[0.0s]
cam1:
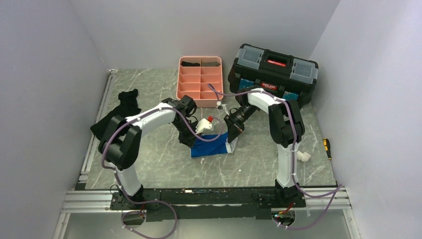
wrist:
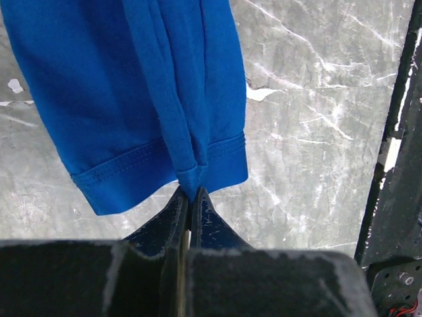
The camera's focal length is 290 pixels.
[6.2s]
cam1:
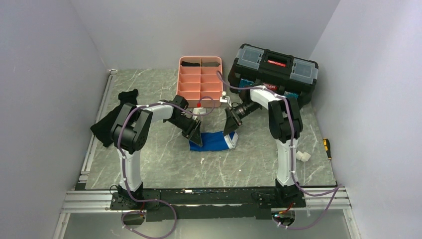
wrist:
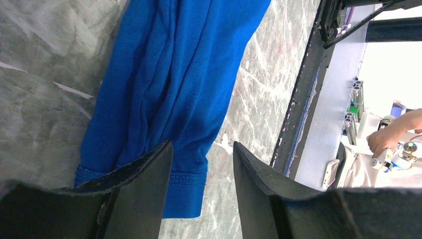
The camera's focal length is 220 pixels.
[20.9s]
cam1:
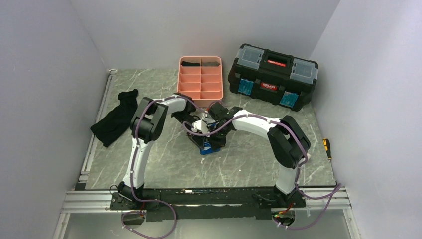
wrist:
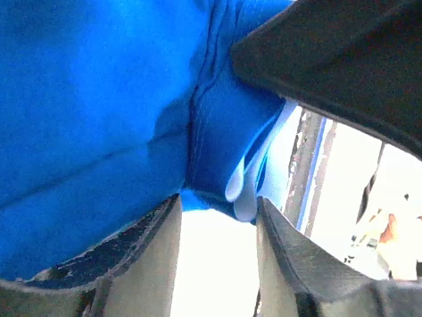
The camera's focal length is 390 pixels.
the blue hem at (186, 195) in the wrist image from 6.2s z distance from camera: 0.15 meters
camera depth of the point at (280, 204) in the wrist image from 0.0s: 0.23 meters
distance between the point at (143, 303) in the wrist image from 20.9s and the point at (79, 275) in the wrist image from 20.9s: 0.02 meters
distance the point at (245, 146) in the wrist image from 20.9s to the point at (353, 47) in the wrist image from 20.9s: 0.05 meters
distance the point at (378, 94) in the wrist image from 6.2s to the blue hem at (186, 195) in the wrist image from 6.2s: 1.10 meters
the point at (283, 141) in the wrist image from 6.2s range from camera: 0.33 meters
